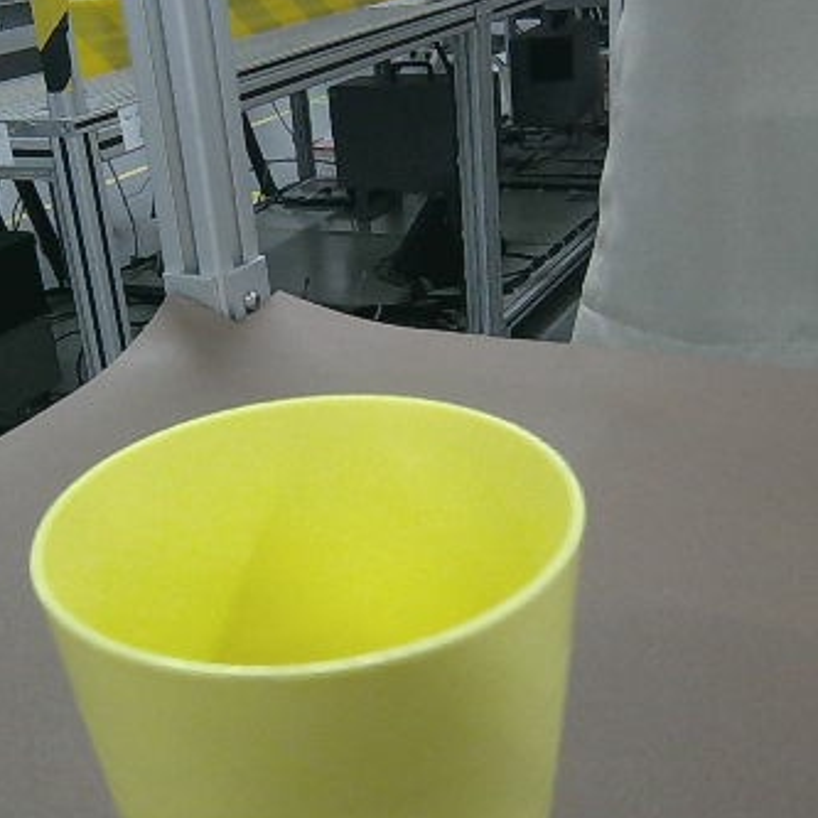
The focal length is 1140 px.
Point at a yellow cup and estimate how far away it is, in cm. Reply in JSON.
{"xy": [305, 595], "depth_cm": 21.4}
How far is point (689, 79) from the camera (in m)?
0.91
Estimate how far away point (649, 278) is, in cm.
98.1
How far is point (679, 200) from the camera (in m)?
0.95
